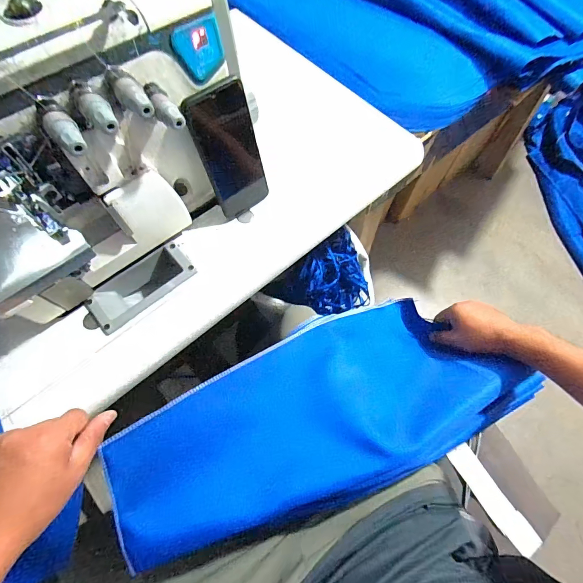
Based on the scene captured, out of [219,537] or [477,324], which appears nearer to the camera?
[219,537]

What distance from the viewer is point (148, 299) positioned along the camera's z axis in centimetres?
43.1

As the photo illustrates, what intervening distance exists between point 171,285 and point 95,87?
0.224 meters

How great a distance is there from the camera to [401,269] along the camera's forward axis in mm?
1252

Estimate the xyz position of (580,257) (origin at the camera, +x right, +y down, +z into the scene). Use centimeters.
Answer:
(111.0, -12.9, 127.2)

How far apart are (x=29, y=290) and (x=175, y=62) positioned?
10.25 inches

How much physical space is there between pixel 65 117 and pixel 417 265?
118.3 cm

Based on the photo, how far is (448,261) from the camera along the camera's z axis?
4.115ft

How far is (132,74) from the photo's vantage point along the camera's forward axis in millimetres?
297

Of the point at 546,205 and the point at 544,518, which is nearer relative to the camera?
the point at 544,518

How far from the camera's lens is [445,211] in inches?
50.37

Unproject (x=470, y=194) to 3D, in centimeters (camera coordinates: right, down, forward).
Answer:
(68.7, -37.4, 127.2)

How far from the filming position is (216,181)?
42.6cm

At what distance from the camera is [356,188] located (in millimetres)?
541

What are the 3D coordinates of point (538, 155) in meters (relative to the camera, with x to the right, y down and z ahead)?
(1.057, -0.584, 1.417)

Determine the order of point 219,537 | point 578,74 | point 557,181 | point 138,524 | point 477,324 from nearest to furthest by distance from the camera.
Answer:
point 138,524
point 219,537
point 477,324
point 578,74
point 557,181

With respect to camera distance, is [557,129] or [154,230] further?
[557,129]

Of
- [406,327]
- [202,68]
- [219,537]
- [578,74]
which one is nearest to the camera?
[202,68]

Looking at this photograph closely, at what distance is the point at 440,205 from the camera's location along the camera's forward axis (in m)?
1.274

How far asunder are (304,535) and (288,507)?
0.132 feet

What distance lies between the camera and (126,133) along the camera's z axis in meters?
0.329

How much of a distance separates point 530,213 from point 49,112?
1565 mm

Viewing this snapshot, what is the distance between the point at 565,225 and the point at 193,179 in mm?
1491
